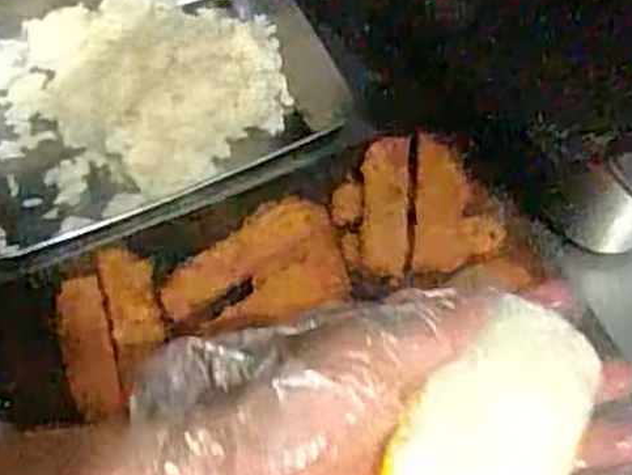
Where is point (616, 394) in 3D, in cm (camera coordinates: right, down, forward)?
(11.3, 5.9, 35.4)

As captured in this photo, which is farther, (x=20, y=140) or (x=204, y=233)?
(x=20, y=140)

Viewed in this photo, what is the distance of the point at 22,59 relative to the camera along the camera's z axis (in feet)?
2.107

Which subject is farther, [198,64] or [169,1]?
[169,1]

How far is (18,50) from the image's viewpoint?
25.36 inches

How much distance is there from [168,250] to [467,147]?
187 millimetres

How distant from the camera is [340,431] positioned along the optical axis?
0.300m

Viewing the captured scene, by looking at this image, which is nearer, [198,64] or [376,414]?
[376,414]

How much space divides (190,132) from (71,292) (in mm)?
133

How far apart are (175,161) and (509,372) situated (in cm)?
31.9

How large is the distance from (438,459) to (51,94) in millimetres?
414

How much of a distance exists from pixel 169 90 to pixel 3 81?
0.426 feet

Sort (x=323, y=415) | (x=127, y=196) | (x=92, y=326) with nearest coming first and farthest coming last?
(x=323, y=415), (x=92, y=326), (x=127, y=196)

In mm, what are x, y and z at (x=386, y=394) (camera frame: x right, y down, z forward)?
(24, 52, 316)

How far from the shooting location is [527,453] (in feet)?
1.054

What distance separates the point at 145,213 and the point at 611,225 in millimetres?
275

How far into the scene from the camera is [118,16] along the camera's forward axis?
2.128 ft

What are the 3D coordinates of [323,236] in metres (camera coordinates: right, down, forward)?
(0.004, -0.001, 0.525)

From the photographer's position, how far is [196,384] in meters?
0.300

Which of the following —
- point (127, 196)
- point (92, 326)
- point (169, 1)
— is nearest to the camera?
point (92, 326)

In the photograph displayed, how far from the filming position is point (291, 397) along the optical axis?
11.81 inches

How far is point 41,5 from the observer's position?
64.3cm

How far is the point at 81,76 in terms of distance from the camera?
2.061 feet
